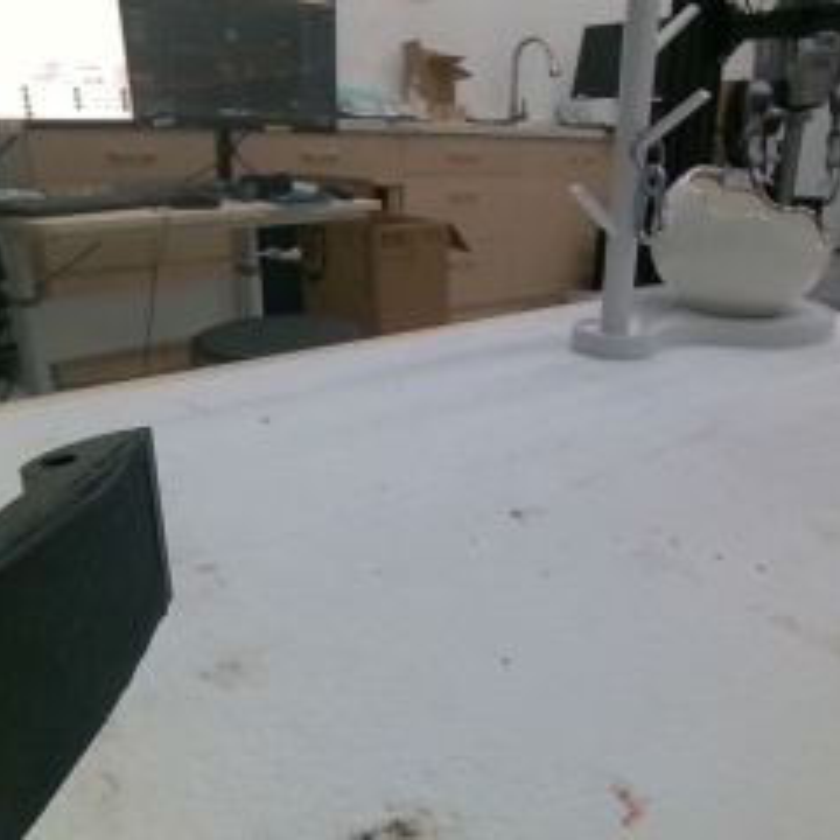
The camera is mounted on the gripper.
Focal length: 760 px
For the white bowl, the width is 0.114 metres.
